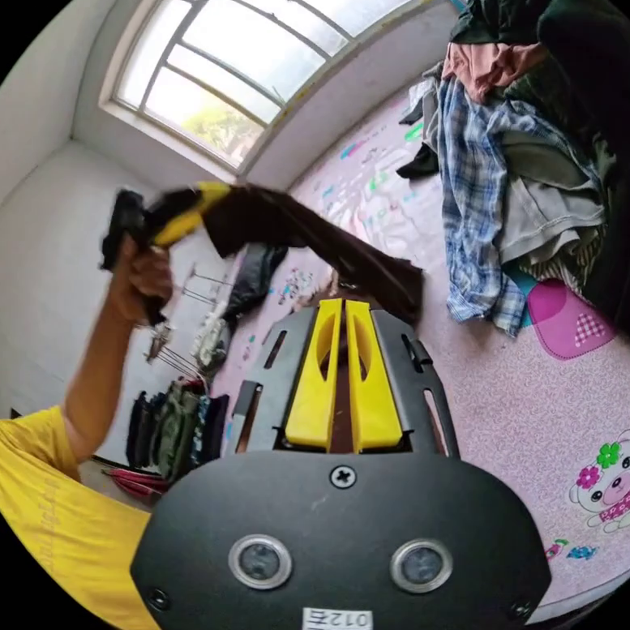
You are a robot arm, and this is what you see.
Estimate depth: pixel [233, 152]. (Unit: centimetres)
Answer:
It's roughly 193.7 centimetres from the lens.
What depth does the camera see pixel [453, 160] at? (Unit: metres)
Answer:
The depth is 0.330 metres.
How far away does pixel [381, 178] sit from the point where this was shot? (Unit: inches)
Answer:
Close to 30.1 inches.
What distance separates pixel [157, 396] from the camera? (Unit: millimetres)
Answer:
It's roughly 1233 millimetres from the lens.
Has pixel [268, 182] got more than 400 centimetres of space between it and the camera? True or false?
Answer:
false
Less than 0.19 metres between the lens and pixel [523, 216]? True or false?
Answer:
false
